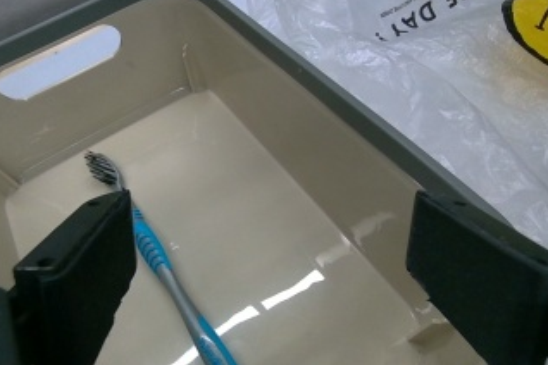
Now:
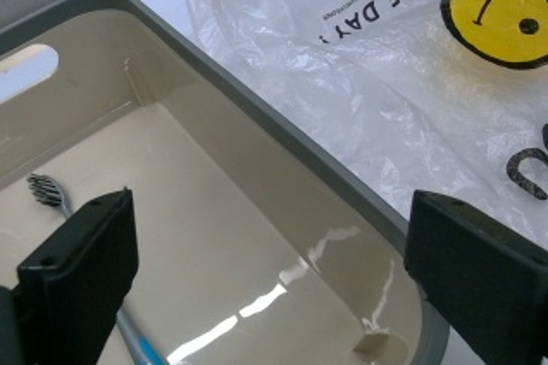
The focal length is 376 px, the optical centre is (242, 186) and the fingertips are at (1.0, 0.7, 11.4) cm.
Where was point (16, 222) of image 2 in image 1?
[68, 198]
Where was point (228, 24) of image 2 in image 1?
[287, 17]
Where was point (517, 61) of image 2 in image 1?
out of view
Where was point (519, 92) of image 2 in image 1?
out of view
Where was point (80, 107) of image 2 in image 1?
[135, 89]
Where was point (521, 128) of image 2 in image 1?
out of view
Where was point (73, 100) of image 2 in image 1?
[130, 82]
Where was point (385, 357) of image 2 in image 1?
[441, 349]
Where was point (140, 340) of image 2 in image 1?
[195, 313]
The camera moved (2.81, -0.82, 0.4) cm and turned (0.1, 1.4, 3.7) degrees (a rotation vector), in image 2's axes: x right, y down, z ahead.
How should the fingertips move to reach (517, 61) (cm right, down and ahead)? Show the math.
In image 1: out of view, so can't triangulate
Estimated depth ≈ 23.9 cm
Right of the camera ≈ 17.7 cm
Down from the camera ≈ -8.1 cm
From the fingertips = (right, down, depth) - fingertips = (17.7, -8.1, 23.9) - (1.0, 0.7, 11.4) = (16.7, -8.8, 12.5) cm
Would closing now pinch that exact spot? no
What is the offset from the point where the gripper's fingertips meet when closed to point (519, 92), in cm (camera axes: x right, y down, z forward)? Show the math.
In image 1: out of view, so can't triangulate
Estimated depth ≈ 24.7 cm
Right of the camera ≈ 18.4 cm
Down from the camera ≈ -6.3 cm
From the fingertips = (right, down, depth) - fingertips = (18.4, -6.3, 24.7) - (1.0, 0.7, 11.4) = (17.4, -7.0, 13.3) cm
Would closing now pinch that exact spot? no
